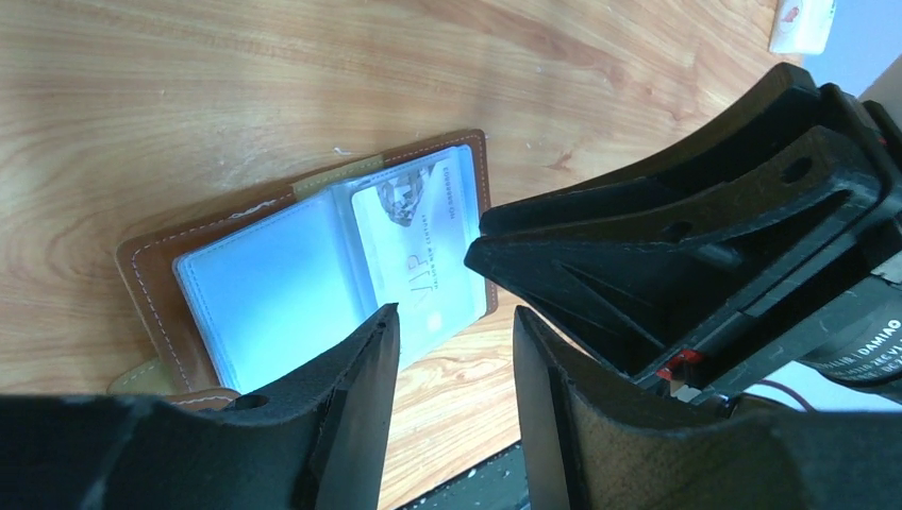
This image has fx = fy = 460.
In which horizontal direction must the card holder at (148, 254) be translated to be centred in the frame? Right
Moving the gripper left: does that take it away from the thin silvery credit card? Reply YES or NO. NO
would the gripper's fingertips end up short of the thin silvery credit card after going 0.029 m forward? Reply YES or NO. YES
